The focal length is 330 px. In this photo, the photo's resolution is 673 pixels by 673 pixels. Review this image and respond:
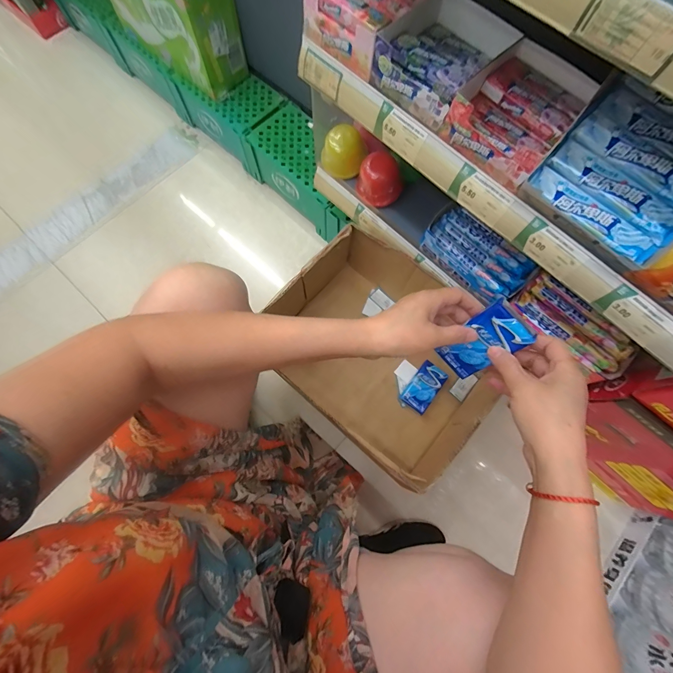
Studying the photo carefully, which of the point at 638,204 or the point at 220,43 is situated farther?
the point at 220,43

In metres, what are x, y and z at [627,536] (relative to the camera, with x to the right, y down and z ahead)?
(0.577, 0.396, 0.659)

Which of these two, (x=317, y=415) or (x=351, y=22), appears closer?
(x=351, y=22)

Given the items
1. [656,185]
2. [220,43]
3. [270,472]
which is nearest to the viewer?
[656,185]

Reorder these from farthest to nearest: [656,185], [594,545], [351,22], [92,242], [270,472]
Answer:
1. [92,242]
2. [270,472]
3. [351,22]
4. [656,185]
5. [594,545]

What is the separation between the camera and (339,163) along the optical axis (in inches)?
23.32

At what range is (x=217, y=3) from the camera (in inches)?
25.42

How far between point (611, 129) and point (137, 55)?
1065mm

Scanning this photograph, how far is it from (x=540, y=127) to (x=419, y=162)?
129 mm

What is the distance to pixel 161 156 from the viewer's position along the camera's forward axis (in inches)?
34.08

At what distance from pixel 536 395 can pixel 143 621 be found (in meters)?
0.321

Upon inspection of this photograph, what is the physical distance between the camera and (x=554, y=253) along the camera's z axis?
1.199 ft

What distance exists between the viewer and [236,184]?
875 millimetres

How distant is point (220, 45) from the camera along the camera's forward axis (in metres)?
0.707

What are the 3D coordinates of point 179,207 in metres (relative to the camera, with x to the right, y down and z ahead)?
(-0.398, -0.327, 0.841)

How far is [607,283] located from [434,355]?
332 millimetres

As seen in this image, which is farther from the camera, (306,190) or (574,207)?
(306,190)

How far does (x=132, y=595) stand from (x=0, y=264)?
940 mm

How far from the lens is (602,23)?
8.83 inches

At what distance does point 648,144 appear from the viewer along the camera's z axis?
0.310 meters

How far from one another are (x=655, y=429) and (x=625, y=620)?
1.414 feet

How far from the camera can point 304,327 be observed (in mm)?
305

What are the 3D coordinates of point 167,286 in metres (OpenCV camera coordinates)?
(-0.172, -0.051, 0.339)
